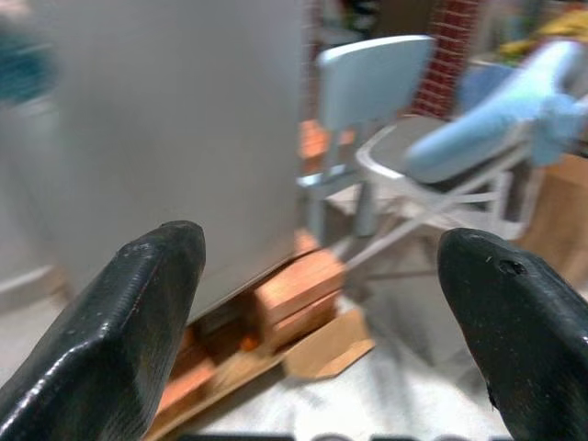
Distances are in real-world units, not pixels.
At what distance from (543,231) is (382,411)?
67.8 centimetres

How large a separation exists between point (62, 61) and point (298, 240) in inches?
22.95

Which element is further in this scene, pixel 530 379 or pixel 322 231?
pixel 322 231

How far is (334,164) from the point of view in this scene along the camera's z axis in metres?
0.994

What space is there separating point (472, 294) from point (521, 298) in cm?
1.6

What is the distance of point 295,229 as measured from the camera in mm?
846

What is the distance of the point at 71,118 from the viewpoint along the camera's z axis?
1.367 feet

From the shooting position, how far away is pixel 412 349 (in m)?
0.949

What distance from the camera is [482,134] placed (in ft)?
2.072

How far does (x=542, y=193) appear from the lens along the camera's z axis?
1.021 m

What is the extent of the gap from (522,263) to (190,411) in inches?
32.56

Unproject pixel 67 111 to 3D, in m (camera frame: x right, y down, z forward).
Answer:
(-0.254, -0.121, 0.411)

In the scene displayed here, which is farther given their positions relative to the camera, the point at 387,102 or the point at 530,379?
the point at 387,102

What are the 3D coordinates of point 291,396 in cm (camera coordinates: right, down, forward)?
(-1.3, 39.7, 84.3)

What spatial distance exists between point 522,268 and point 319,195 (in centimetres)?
94.3

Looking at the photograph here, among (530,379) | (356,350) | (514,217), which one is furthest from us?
(356,350)

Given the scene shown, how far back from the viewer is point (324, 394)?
2.791ft

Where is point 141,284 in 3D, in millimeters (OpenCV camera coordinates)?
(-28, 11, 66)

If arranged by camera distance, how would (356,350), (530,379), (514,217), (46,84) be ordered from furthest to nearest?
1. (356,350)
2. (514,217)
3. (46,84)
4. (530,379)

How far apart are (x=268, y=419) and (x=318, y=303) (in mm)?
271

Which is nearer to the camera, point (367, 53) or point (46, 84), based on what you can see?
point (46, 84)

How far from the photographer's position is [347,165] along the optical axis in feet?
3.419

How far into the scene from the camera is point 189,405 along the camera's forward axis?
0.787m
